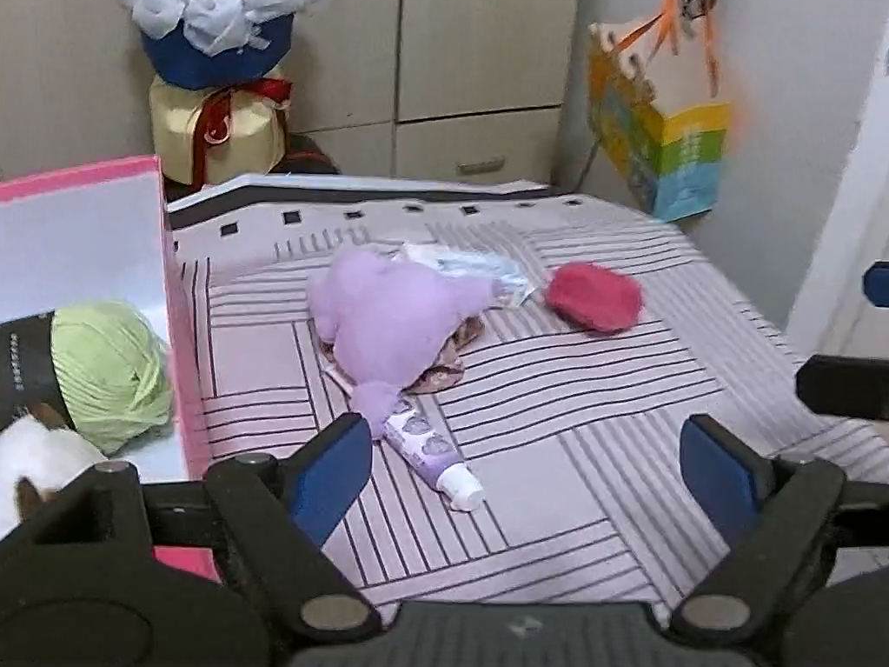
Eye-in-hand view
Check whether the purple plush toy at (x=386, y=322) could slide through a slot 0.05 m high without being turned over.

No.

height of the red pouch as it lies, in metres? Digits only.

0.043

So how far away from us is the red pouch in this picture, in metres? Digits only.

0.422

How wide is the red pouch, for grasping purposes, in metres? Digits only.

0.041

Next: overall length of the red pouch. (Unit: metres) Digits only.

0.063

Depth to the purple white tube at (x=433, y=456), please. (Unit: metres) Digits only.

0.315

